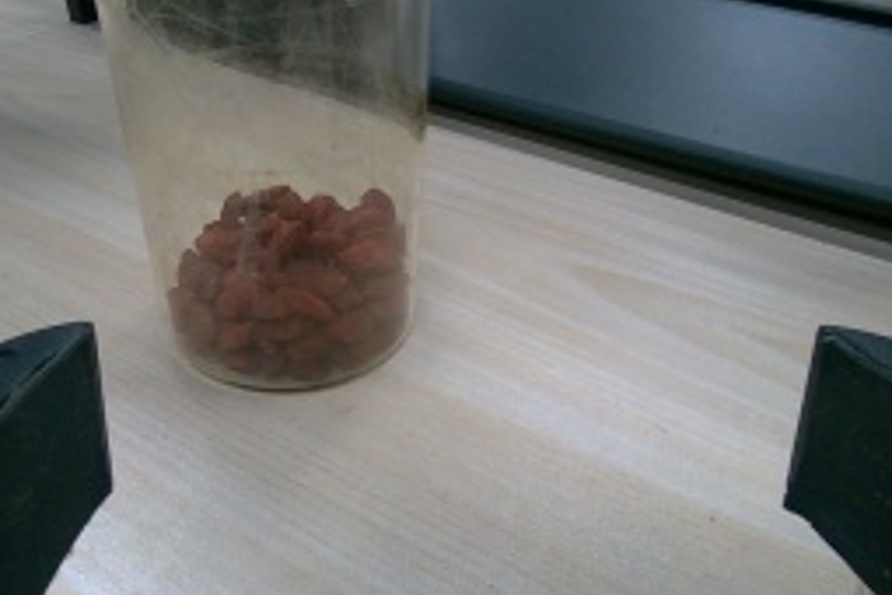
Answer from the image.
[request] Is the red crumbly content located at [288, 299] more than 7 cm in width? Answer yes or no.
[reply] no
